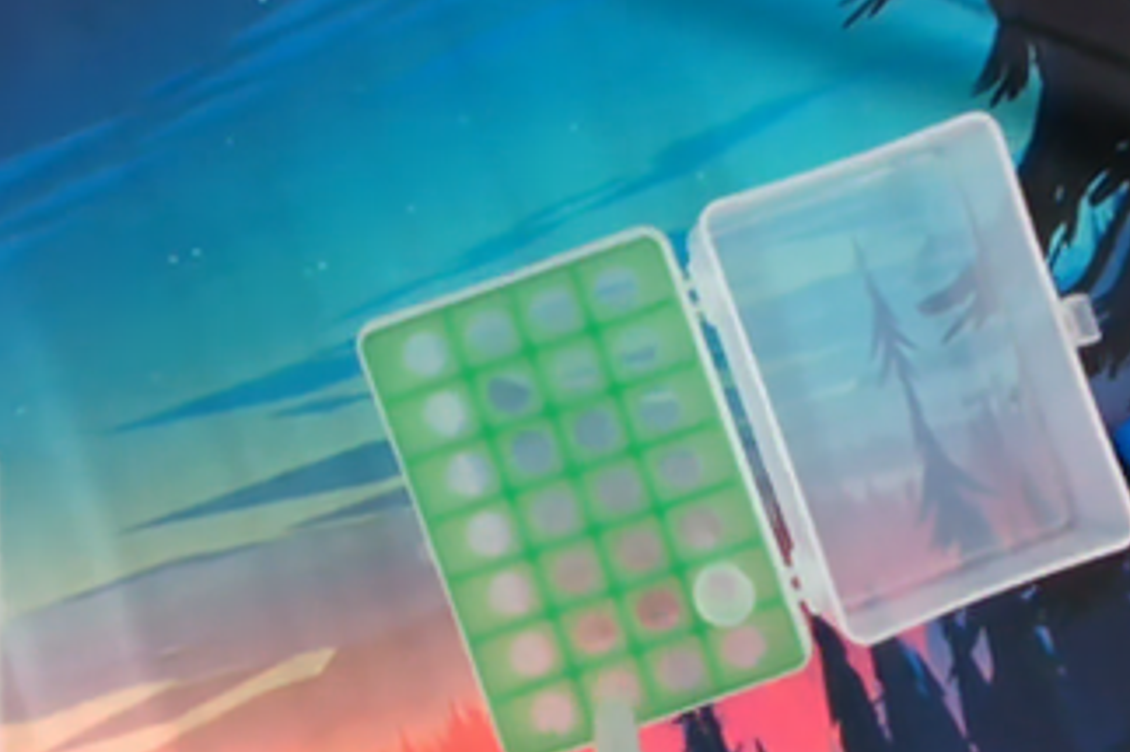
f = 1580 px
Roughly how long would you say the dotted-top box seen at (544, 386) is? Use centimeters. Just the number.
12.1
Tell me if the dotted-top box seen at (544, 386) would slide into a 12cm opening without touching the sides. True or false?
true
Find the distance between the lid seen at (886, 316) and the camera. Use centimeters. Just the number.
54.6
